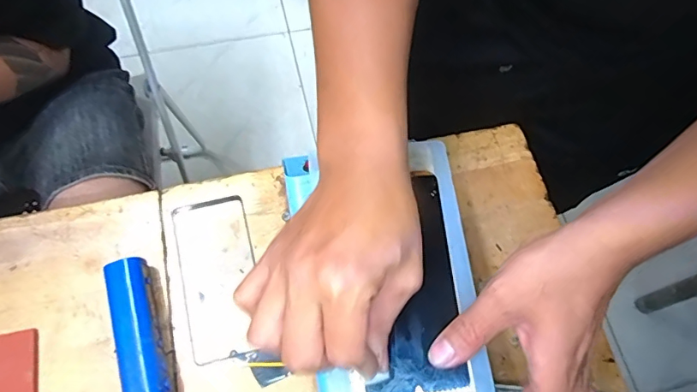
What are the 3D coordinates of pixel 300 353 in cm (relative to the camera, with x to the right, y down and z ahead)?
(-2.6, 8.6, 26.1)

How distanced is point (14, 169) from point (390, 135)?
0.60 metres

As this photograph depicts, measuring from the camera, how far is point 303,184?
415 millimetres

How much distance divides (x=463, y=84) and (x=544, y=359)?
1.164 feet

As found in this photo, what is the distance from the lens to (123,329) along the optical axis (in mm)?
407

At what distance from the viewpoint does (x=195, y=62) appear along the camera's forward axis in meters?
1.37

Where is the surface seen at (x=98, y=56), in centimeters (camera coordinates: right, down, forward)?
(-37.6, -21.1, 72.0)

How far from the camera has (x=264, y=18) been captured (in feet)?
4.83

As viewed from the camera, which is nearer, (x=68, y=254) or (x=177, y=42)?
(x=68, y=254)

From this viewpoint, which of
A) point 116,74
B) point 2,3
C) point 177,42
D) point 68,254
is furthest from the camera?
point 177,42

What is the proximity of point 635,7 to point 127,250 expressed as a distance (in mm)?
515

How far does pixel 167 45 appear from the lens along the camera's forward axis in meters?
1.37

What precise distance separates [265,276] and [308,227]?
0.04 metres

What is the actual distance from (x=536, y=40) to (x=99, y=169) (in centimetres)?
49.3

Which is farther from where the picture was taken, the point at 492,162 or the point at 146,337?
the point at 492,162

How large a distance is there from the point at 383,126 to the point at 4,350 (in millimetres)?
387

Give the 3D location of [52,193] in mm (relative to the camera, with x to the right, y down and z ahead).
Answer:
(-335, -3, 541)

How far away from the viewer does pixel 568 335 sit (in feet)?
0.94

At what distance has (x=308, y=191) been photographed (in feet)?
1.35

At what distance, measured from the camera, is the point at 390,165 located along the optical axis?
0.926 ft

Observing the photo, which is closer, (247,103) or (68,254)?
(68,254)

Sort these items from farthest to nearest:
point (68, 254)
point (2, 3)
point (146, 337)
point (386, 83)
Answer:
point (2, 3)
point (68, 254)
point (146, 337)
point (386, 83)

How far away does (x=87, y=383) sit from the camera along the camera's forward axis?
0.41 m
